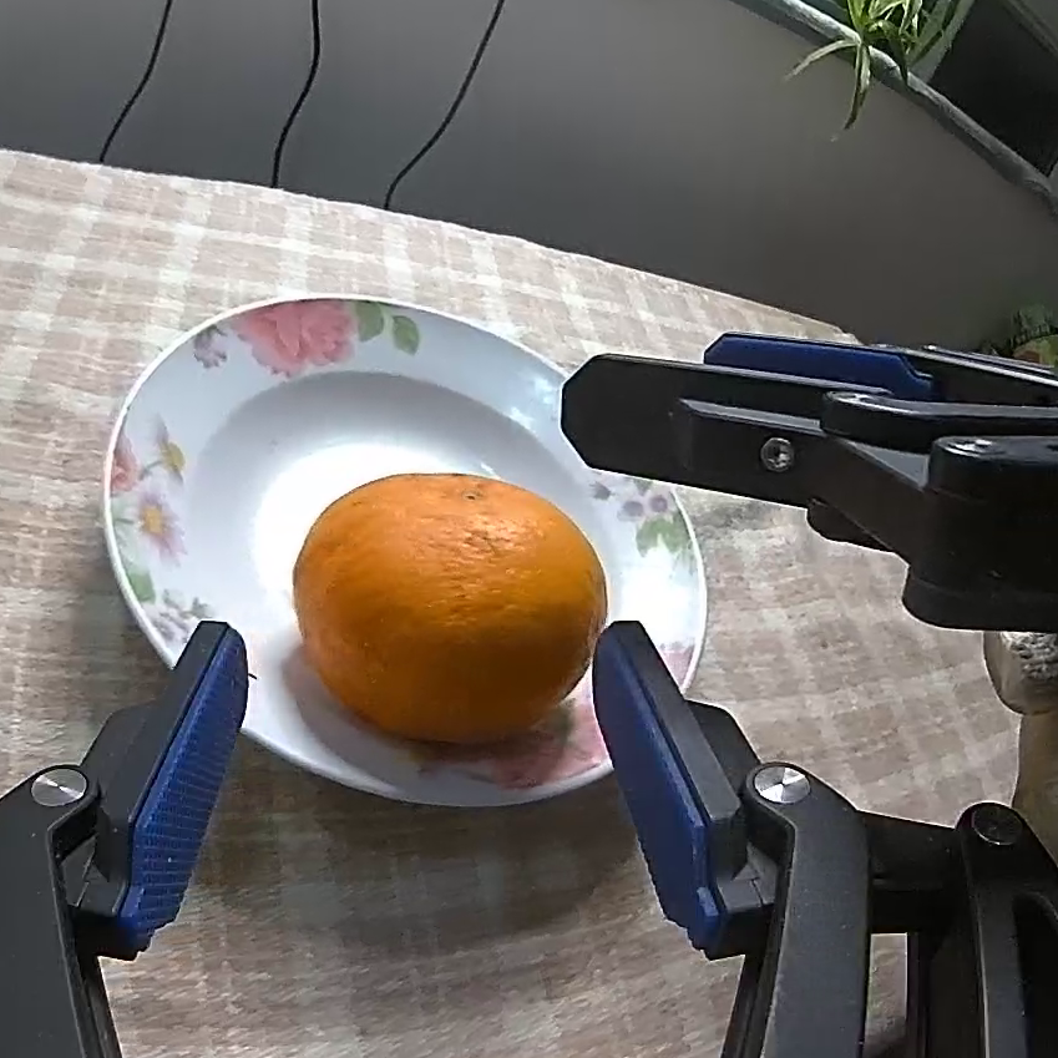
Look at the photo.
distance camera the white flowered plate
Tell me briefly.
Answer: It's roughly 24.5 cm from the lens.
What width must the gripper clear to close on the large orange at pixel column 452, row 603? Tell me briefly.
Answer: Just about 7.0 cm.
